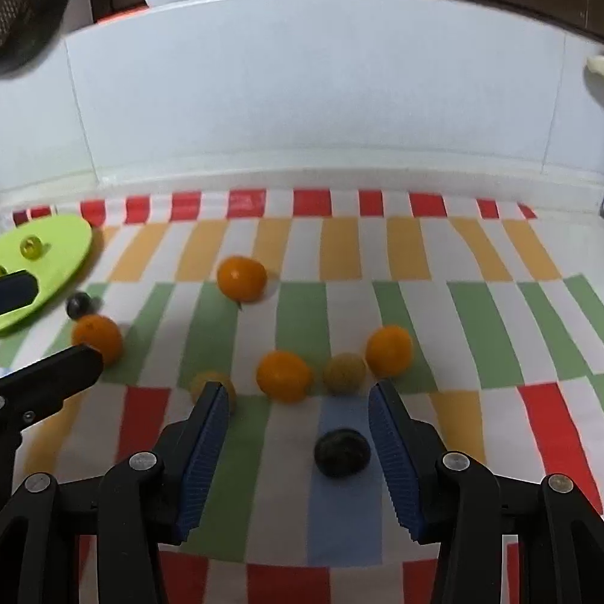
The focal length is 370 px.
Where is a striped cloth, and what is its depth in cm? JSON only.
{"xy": [298, 562], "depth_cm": 15.5}
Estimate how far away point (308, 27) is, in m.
0.312
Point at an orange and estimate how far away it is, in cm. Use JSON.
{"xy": [388, 348], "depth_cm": 23.1}
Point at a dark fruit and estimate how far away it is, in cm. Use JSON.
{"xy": [341, 454], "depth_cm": 18.2}
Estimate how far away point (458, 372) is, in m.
0.242
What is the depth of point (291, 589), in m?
0.143
